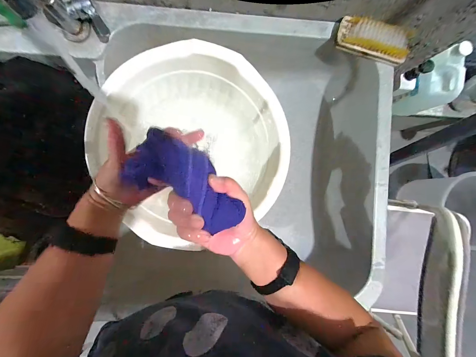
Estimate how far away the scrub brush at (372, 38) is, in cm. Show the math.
Edges: (337, 28), (409, 49)
Actual size across the line of sight ≈ 12.9 cm
Size in pixels = √((409 - 337)² + (49 - 28)²) = 75 px
Focal length ≈ 220 px
Distance from the camera = focal length · actual size / size in pixels = 220 · 12.9 / 75 = 37.8 cm
